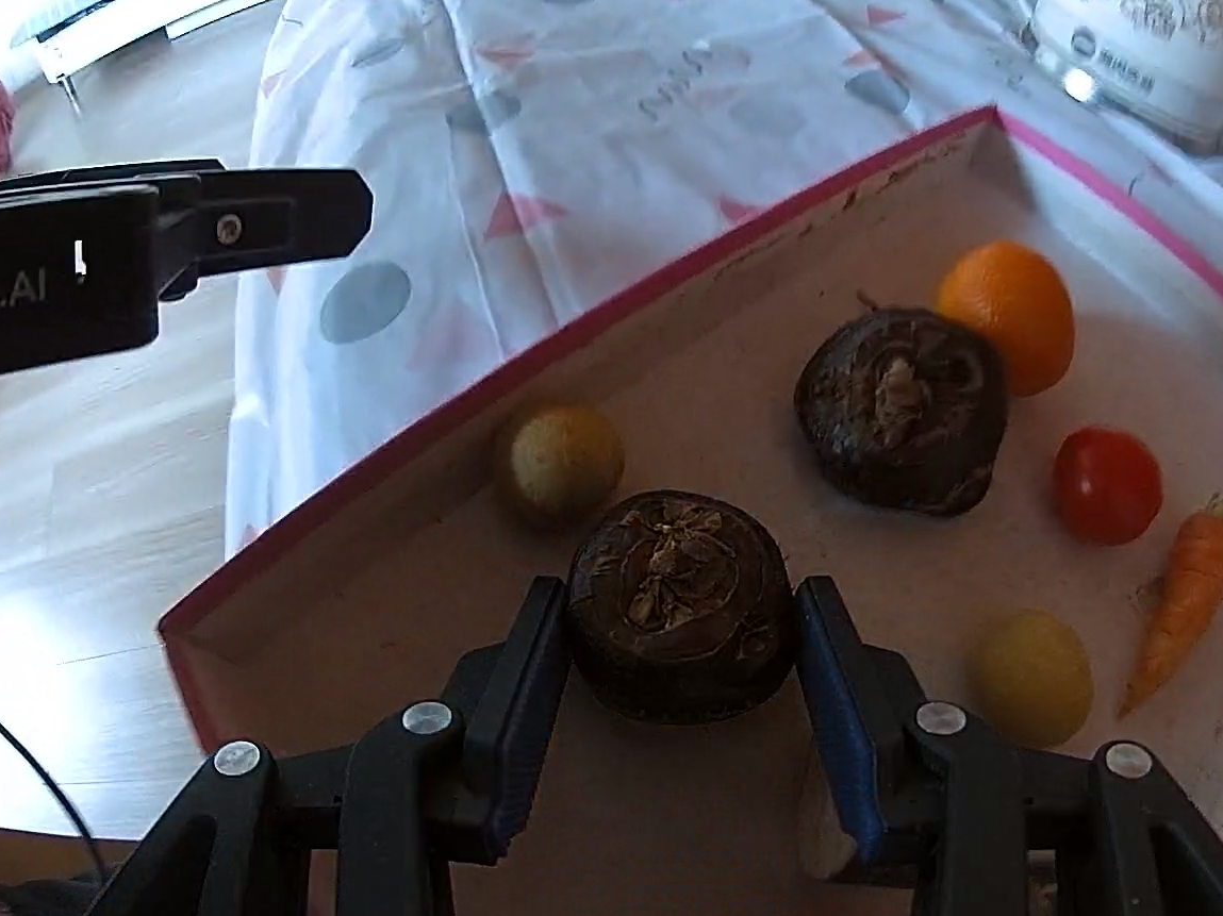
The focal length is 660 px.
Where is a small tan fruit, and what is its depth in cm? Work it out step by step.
Pixel: (566, 463)
Edge pixels: (495, 467), (624, 467)
Apparent size = 624 - 495 = 129 px
True size ≈ 2.5 cm
Depth = focal length × true size / apparent size = 660 × 2.5 / 129 = 12.8 cm
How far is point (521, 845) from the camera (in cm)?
10.1
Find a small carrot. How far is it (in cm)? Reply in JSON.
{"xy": [1187, 595], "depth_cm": 12.1}
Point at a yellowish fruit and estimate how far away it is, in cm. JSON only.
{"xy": [1033, 678], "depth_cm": 10.5}
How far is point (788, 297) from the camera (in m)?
0.17
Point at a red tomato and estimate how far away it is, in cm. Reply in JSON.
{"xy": [1107, 485], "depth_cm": 12.7}
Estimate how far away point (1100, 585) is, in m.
0.13
